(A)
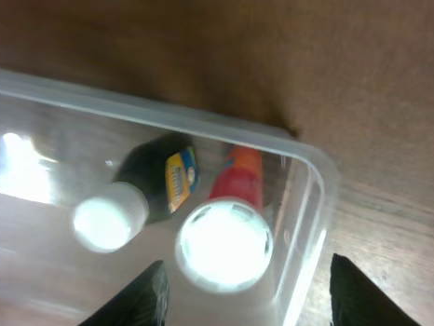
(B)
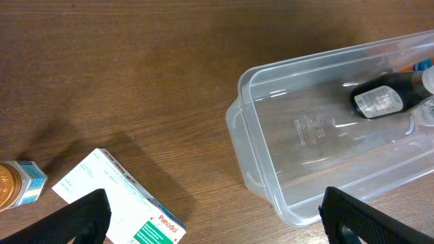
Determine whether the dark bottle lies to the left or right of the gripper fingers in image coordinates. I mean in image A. left
